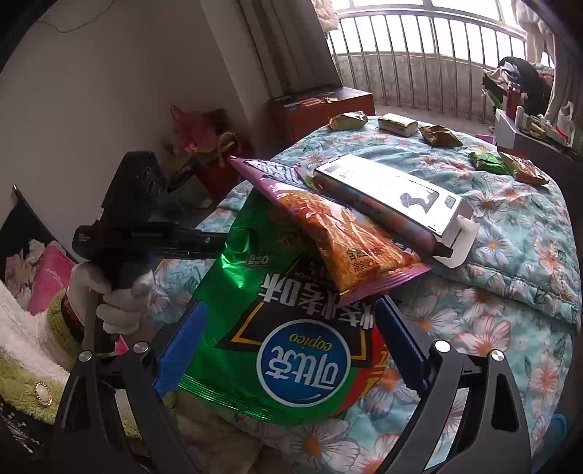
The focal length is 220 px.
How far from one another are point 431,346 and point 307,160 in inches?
14.49

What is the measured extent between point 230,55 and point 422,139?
1.136m

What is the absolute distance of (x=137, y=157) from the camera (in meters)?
0.161

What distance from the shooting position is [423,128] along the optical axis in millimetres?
339

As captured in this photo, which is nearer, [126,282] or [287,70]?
[126,282]

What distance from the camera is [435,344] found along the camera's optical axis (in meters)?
0.065

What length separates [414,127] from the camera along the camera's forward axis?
36.5 cm

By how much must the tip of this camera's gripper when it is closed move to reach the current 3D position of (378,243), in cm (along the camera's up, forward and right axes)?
(3.5, 3.6, 6.8)

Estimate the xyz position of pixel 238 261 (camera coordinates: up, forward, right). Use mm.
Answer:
(-16, 172, -39)

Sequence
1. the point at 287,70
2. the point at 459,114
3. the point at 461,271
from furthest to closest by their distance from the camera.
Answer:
the point at 459,114 > the point at 287,70 > the point at 461,271

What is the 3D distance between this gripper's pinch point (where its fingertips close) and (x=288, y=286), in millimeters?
26

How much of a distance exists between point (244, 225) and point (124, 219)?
0.107 metres

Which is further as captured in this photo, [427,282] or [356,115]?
[356,115]

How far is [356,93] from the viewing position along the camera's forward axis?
895 millimetres

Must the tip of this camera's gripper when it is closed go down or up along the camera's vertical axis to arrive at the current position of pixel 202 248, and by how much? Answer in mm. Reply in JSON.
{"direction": "up", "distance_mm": 30}

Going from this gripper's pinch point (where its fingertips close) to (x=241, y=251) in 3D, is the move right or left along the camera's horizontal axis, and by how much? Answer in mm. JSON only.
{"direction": "left", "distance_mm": 40}

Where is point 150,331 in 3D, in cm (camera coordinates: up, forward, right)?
(-12.3, 24.4, -18.8)

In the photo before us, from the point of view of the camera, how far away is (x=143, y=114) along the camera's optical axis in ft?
3.467

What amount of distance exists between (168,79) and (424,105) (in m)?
2.149

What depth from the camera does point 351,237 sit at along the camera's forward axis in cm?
15.6

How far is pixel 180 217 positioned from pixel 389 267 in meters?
1.473

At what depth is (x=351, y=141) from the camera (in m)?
0.384

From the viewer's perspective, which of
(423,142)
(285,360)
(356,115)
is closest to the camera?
(285,360)

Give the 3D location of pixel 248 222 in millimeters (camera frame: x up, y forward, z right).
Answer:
(16, 196, -36)

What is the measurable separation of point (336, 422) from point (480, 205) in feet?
0.979

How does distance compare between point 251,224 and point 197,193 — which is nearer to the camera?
point 251,224

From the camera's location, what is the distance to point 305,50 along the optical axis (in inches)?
38.70
